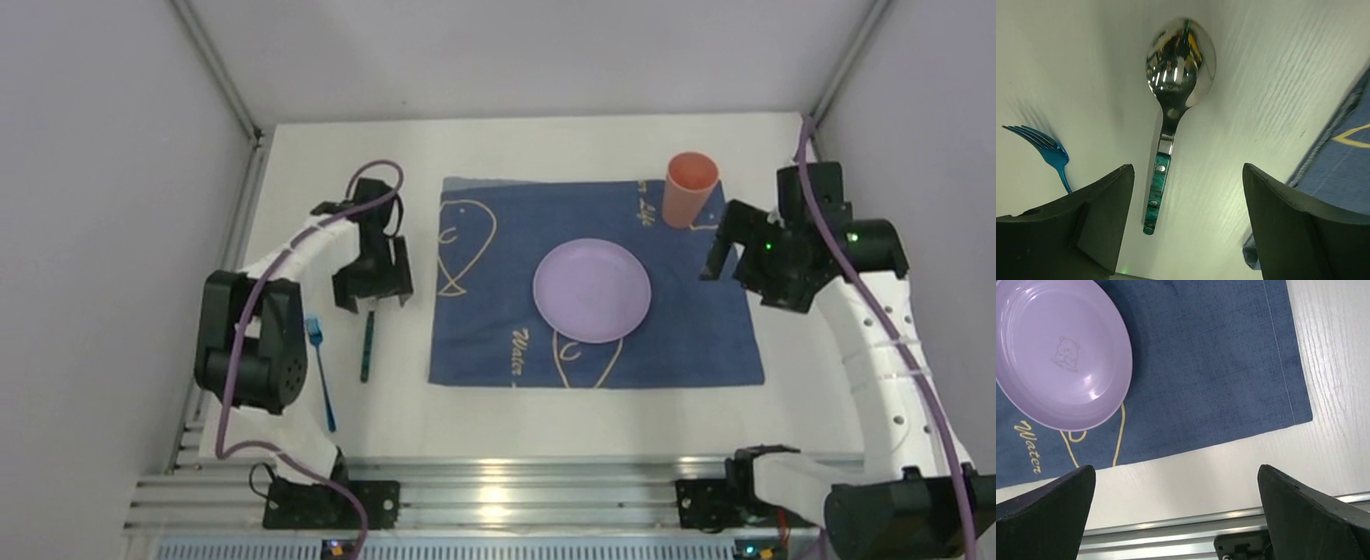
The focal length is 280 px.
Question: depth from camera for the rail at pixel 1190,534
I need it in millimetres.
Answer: 415

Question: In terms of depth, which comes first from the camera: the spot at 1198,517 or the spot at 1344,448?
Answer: spot at 1344,448

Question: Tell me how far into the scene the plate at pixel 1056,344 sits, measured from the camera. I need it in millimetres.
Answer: 354

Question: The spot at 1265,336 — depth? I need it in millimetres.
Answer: 300

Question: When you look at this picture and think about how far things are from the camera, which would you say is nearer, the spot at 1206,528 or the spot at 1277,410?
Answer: spot at 1277,410

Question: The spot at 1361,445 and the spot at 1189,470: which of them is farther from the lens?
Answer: spot at 1189,470

